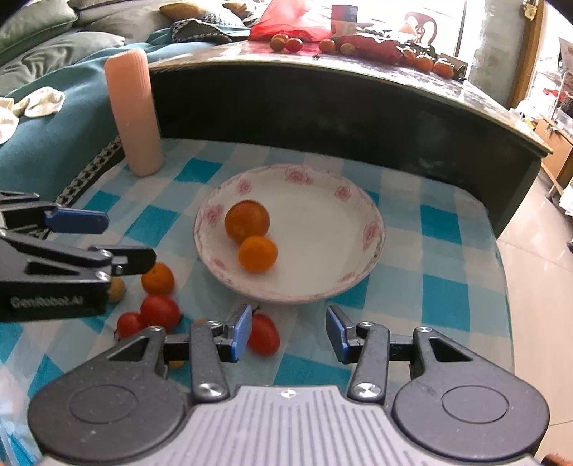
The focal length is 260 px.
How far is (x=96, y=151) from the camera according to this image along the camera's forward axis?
30.7 centimetres

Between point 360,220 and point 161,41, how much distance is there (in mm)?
778

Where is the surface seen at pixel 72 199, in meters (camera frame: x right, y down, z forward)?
(-0.311, -0.072, 0.290)

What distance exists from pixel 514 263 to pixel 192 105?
0.938 m

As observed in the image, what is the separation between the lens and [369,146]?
324 millimetres

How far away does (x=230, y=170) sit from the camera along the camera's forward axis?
34.7 centimetres

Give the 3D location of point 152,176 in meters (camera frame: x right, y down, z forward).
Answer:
(-0.193, -0.103, 0.338)

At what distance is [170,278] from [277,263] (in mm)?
97

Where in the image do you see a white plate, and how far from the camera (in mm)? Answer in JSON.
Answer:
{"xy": [372, 229], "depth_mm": 243}

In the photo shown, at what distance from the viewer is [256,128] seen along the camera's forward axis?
356 mm

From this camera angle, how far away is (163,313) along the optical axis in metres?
0.187

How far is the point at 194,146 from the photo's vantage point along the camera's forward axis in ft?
1.275

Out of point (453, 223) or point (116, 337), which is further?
point (453, 223)

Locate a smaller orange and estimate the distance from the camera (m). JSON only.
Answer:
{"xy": [258, 253], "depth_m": 0.218}

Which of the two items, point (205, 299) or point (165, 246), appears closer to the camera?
point (205, 299)

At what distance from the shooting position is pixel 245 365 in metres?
0.187

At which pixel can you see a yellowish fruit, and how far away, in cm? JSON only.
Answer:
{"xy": [116, 289], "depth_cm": 20.6}

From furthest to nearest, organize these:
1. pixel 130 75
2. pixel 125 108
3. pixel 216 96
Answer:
pixel 216 96, pixel 125 108, pixel 130 75

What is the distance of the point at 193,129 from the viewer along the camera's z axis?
1.264 feet

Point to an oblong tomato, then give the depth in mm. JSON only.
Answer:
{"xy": [263, 333], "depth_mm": 185}

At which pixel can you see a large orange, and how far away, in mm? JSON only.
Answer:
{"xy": [247, 221], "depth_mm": 231}

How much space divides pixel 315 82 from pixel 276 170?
0.121 m

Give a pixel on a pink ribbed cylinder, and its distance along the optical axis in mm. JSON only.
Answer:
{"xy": [134, 111], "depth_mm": 262}
